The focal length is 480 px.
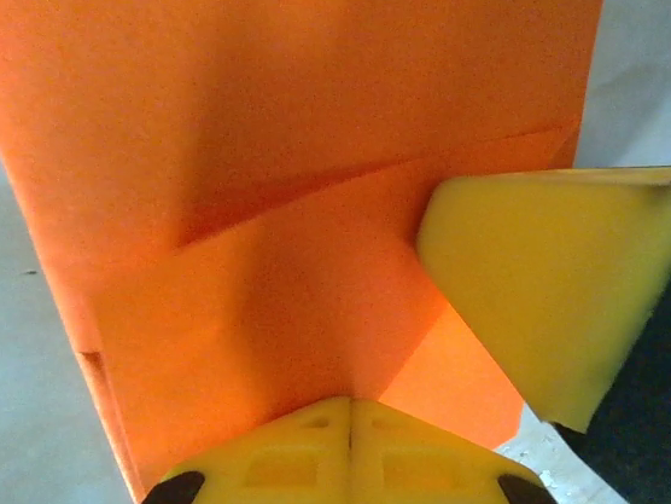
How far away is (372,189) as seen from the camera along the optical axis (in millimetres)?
75

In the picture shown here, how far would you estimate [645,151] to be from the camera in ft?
0.38

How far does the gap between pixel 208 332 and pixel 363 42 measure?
4.6 centimetres

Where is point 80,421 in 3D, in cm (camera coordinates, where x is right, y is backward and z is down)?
(-3.5, -6.5, 2.3)

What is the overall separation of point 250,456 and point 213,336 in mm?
18

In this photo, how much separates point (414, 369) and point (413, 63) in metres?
0.06

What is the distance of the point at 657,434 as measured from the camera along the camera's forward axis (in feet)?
0.17

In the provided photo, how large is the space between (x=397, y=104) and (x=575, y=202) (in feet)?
0.10

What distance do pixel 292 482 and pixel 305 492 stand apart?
0.048 ft

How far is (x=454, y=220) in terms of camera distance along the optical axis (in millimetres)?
75

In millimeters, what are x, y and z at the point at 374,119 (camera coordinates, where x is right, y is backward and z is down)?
(6, -70, -20)

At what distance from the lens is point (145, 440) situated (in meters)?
0.07

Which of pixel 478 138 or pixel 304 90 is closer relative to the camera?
pixel 304 90

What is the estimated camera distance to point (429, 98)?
0.07 meters

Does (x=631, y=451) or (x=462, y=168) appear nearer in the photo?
(x=631, y=451)

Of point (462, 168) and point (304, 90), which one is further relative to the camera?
point (462, 168)

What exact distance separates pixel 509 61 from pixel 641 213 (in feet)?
0.13

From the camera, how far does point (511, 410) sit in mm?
130

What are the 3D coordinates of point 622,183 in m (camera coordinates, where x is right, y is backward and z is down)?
(0.033, -0.054, -0.008)

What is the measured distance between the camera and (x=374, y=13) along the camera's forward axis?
0.207ft

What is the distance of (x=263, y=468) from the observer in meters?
0.07
